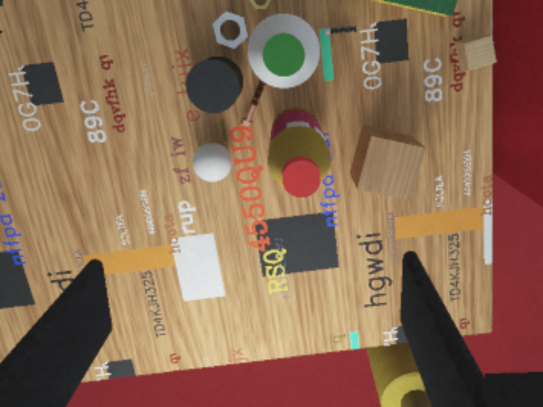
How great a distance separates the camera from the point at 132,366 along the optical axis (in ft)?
2.118

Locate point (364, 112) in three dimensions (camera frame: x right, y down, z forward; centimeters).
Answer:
(10.5, -10.2, 52.1)

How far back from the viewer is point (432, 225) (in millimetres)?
566

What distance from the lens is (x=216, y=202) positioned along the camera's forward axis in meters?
0.563

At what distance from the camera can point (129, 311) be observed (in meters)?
0.617

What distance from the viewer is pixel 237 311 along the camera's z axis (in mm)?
614

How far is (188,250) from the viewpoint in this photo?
0.585 meters

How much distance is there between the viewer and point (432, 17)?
48.3cm

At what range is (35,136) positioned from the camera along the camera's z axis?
1.775 ft

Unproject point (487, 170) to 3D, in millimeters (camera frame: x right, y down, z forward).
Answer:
(252, -39, 540)
